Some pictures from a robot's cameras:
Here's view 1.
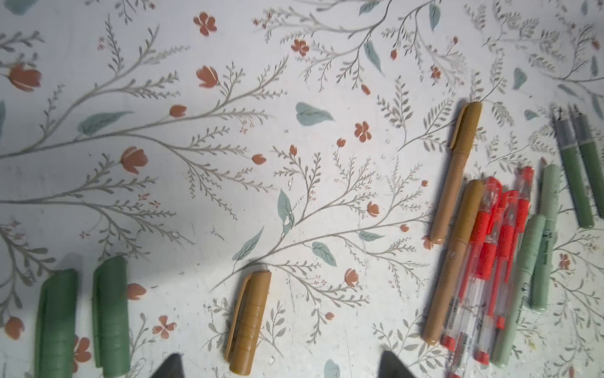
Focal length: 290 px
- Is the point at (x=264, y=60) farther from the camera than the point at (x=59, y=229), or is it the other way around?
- the point at (x=264, y=60)
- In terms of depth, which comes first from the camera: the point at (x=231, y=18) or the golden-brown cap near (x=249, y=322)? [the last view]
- the golden-brown cap near (x=249, y=322)
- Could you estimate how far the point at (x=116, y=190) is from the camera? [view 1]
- 162 mm
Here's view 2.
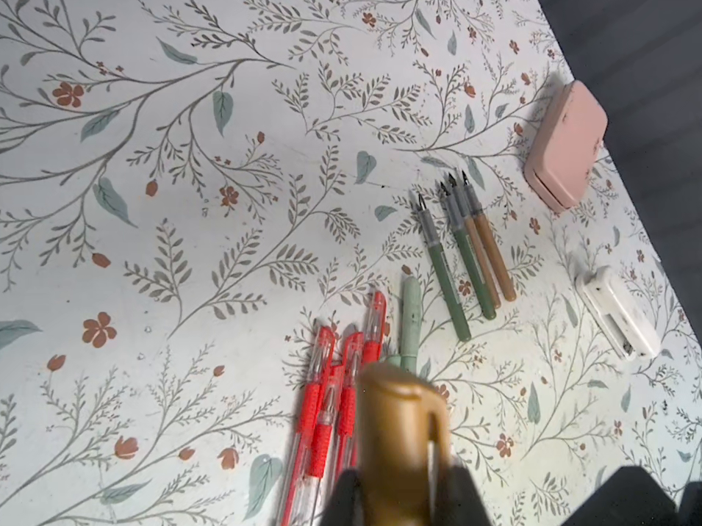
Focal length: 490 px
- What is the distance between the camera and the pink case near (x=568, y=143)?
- 510 mm
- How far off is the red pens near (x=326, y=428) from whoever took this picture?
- 330 mm
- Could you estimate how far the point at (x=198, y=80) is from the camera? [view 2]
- 345 mm
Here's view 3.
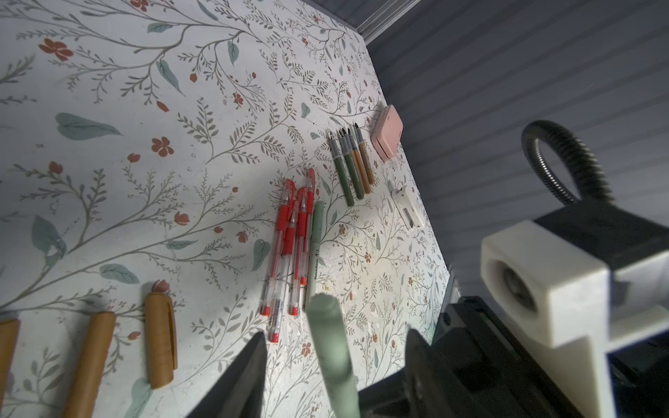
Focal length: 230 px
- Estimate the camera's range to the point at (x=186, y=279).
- 190 mm
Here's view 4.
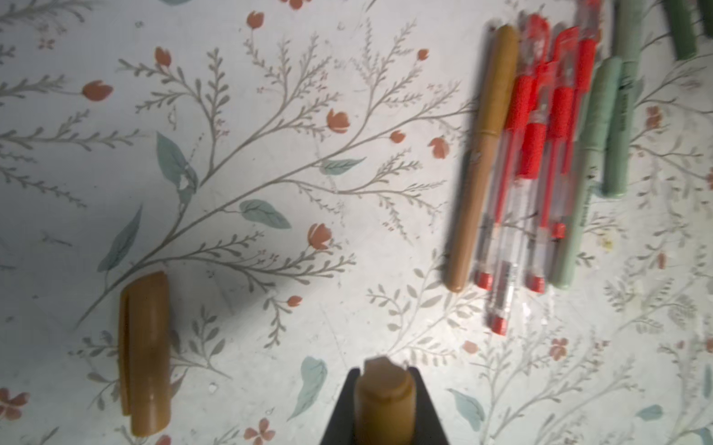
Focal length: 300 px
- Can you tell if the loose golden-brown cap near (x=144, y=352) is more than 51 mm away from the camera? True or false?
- true
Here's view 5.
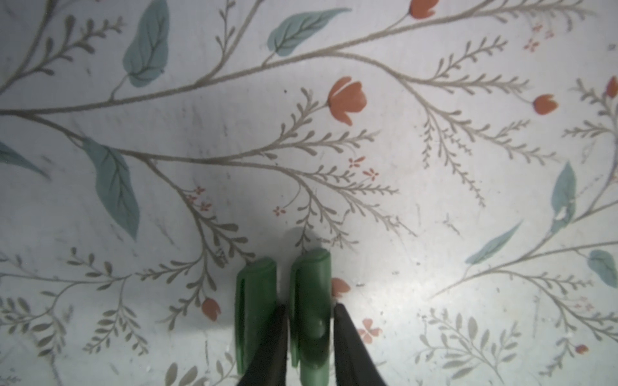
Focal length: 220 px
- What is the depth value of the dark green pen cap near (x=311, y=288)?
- 87 mm
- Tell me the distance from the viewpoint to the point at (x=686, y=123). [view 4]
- 196 mm
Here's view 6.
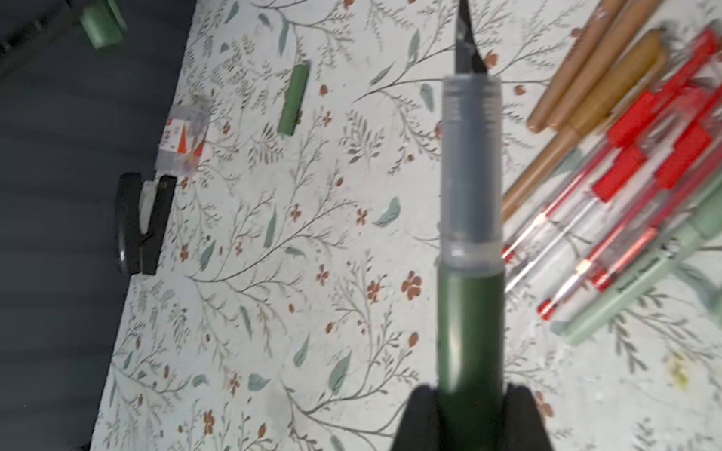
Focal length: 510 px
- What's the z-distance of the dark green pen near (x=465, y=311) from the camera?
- 82 mm
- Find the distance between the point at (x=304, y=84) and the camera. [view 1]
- 229 mm
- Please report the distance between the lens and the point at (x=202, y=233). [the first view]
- 176 mm
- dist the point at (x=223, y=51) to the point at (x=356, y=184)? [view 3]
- 257 mm
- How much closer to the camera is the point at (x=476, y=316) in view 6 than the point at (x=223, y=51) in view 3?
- 192 mm
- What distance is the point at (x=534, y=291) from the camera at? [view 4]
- 168 mm
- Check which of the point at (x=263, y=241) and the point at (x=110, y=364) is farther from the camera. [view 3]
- the point at (x=263, y=241)
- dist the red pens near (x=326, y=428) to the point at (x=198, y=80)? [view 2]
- 236 mm
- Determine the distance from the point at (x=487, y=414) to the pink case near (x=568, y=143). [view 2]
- 285 mm
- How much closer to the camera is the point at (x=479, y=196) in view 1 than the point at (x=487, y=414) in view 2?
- 157 mm
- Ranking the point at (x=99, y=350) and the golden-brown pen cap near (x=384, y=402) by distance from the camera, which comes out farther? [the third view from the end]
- the point at (x=99, y=350)
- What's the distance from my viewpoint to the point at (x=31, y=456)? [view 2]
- 264 mm
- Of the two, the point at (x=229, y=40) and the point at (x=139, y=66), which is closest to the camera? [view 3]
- the point at (x=139, y=66)
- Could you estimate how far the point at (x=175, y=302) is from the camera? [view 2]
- 309 mm
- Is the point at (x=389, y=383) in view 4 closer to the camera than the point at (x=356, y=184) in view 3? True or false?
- true
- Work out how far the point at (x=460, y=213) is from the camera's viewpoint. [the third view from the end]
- 157 mm
